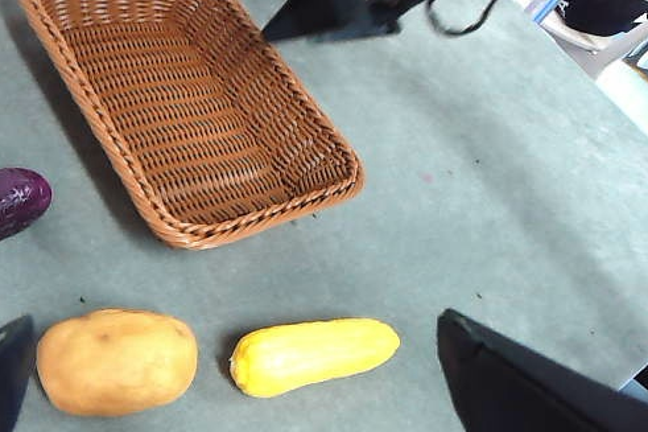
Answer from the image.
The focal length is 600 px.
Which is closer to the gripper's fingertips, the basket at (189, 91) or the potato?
The potato

